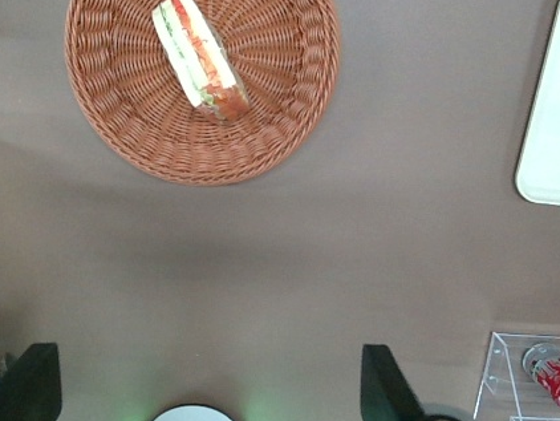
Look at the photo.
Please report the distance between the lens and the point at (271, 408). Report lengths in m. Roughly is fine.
0.74 m
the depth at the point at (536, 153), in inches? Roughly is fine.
25 in
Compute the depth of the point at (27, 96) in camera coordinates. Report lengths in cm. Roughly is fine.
59 cm
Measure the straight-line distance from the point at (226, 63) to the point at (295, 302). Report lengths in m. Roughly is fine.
0.34 m
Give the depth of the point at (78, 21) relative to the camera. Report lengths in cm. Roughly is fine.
52 cm
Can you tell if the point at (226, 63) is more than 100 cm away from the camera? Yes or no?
No
